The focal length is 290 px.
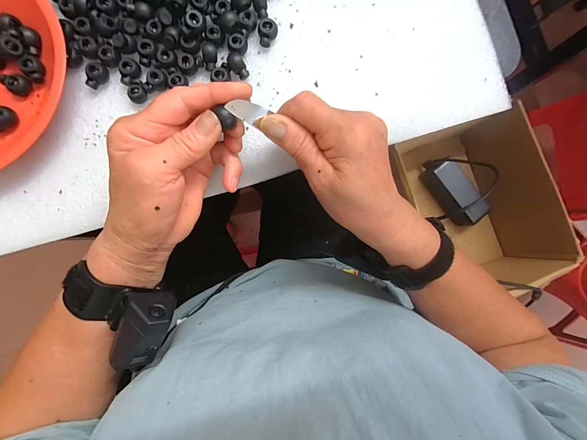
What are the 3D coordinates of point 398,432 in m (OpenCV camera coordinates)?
(0.065, 0.133, 0.184)

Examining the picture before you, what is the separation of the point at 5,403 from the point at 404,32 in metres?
0.456

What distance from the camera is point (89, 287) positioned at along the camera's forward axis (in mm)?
216

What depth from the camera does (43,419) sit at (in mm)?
231

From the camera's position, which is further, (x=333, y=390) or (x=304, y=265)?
(x=304, y=265)

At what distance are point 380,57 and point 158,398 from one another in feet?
1.086

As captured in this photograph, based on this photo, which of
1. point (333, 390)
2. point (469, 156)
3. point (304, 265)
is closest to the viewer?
point (333, 390)

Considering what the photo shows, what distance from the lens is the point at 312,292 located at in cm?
32.1

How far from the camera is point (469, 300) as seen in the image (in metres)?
0.271

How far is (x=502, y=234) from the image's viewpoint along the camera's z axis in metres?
0.585

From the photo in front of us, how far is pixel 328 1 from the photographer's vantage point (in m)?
0.274

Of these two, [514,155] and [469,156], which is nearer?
[514,155]

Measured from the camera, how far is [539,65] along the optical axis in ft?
1.695

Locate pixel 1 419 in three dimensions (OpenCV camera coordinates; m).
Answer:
(-0.226, 0.154, 0.227)

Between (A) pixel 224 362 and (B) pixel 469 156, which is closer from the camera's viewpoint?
(A) pixel 224 362

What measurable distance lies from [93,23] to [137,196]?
18.4cm

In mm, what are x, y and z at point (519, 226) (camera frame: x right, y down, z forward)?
(413, 11, 539)

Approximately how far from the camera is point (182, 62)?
0.257 m

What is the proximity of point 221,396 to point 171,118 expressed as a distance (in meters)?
0.193

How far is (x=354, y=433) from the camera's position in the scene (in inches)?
7.29

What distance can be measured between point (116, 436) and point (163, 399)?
0.109 ft

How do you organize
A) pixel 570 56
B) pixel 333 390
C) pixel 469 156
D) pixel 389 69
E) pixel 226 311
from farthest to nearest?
pixel 469 156 → pixel 570 56 → pixel 226 311 → pixel 389 69 → pixel 333 390

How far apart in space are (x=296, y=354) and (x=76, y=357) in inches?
6.84
